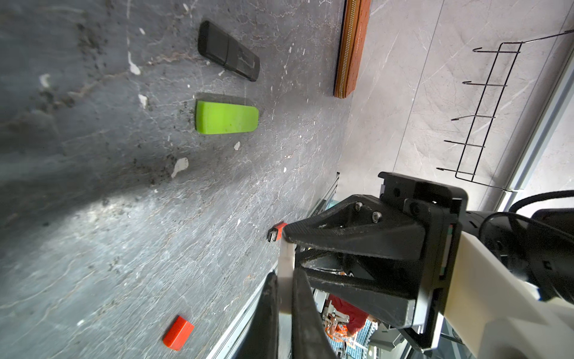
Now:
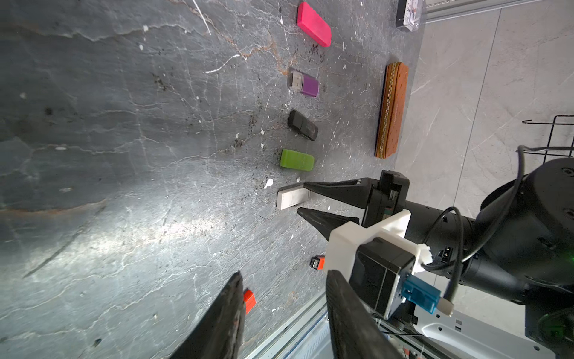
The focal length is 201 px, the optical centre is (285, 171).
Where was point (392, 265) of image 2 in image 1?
moved
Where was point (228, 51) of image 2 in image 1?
out of view
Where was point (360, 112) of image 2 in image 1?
[318, 36]
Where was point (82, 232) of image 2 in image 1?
out of view
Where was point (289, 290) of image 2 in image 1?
[244, 277]
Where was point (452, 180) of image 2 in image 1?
[403, 116]
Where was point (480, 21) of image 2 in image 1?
out of view
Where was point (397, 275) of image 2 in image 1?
moved
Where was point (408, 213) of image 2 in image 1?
moved
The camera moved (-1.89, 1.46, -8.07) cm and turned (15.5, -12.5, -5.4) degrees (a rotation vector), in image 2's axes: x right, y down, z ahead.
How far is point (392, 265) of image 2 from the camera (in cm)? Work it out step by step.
Same point in image 1: it moved, so can't triangulate
Estimated depth ≈ 10.9 cm
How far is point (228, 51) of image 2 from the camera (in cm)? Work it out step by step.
Same point in image 1: out of view, so can't triangulate
Estimated depth ≈ 14.6 cm
